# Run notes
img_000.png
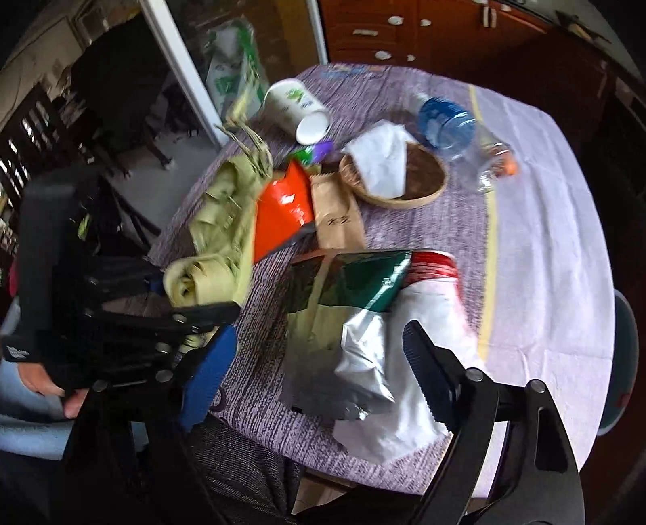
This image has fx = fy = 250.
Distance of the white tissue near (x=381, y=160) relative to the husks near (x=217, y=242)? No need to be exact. 0.17 metres
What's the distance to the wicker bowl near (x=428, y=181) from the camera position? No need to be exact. 0.23 metres
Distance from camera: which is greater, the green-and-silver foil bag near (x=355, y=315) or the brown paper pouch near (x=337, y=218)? The brown paper pouch
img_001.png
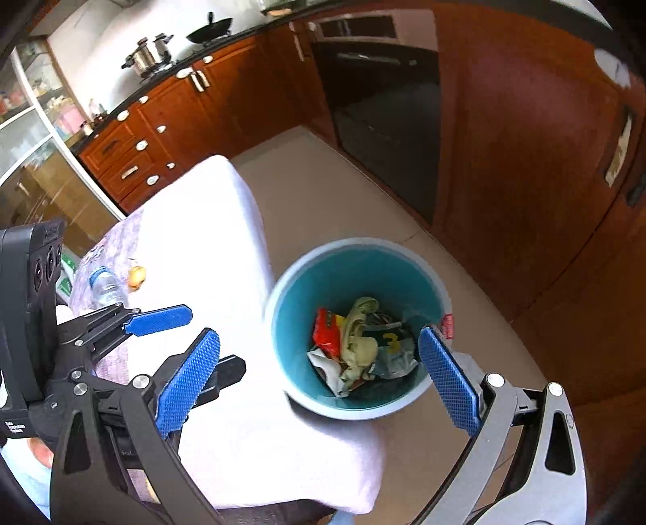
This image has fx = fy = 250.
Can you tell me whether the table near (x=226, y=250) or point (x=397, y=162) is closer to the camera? The table near (x=226, y=250)
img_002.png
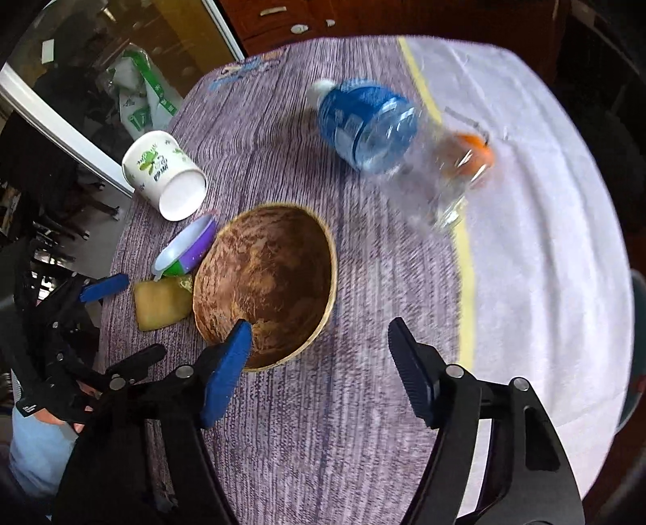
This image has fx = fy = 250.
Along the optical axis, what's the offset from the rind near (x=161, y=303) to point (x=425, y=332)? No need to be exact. -0.04 metres
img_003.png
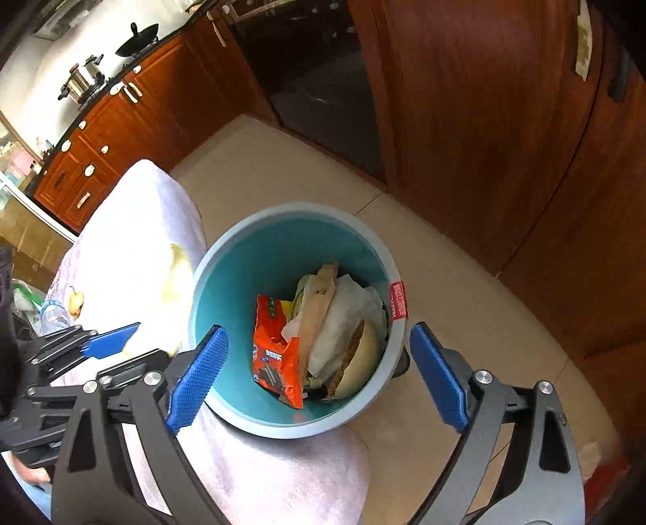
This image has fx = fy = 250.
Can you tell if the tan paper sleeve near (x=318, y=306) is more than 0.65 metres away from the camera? No
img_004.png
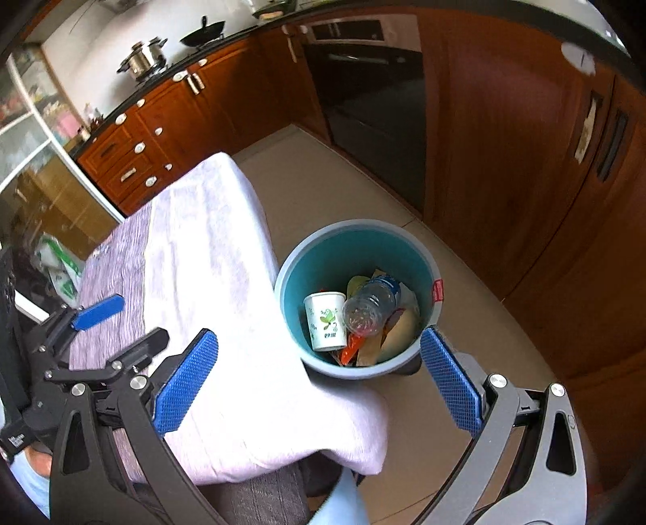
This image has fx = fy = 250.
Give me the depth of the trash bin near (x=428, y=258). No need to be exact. 0.32 metres
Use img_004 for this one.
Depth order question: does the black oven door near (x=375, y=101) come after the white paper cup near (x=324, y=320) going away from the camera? Yes
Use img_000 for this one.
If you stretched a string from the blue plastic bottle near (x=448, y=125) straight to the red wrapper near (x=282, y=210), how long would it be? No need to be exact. 0.20 metres
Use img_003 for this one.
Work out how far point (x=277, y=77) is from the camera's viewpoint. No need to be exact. 0.63 metres
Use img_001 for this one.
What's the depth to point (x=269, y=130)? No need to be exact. 1.33 metres
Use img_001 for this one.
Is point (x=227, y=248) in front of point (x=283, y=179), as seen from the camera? Yes
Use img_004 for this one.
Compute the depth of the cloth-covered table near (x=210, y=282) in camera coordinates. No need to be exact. 0.33 metres
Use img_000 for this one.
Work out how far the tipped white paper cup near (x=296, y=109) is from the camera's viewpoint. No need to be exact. 0.26 metres
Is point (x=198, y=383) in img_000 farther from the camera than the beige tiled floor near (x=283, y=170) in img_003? No
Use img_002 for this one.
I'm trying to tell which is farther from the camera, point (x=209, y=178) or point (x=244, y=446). Point (x=209, y=178)
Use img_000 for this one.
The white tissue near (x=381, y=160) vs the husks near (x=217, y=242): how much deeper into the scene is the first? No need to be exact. 0.06 metres
